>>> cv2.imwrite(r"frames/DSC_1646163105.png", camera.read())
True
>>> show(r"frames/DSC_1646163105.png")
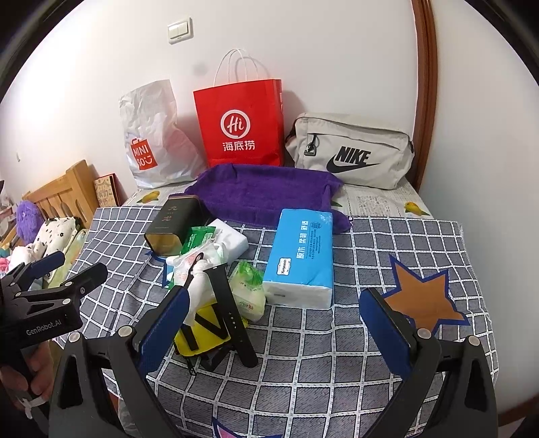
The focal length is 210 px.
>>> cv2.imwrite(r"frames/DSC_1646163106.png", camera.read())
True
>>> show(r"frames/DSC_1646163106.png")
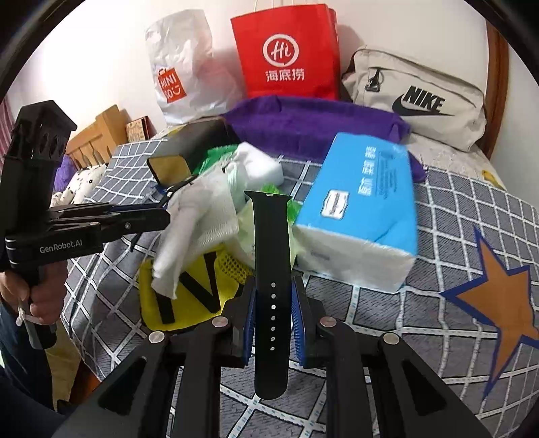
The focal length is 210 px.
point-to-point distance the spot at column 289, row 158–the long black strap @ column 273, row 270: 214 millimeters
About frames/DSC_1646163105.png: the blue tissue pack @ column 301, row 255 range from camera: 271 millimeters
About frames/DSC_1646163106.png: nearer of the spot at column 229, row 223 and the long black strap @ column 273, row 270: the long black strap @ column 273, row 270
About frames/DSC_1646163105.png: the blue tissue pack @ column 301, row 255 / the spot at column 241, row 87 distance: 449 millimeters
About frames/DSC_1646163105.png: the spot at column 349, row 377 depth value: 180 millimeters
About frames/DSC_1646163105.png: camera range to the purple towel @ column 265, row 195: 496 millimeters
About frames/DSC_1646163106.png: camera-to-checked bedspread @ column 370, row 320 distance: 133 millimeters
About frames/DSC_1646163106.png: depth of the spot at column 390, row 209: 128 millimeters
